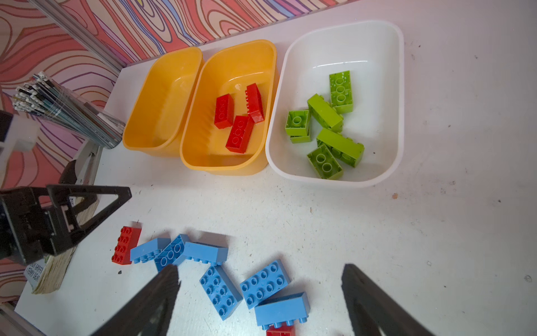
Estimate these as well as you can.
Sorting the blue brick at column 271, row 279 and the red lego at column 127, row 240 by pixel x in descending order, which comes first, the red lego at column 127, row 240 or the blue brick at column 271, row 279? The blue brick
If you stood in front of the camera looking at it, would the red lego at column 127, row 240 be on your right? Yes
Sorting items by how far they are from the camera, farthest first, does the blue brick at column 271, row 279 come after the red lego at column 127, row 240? Yes
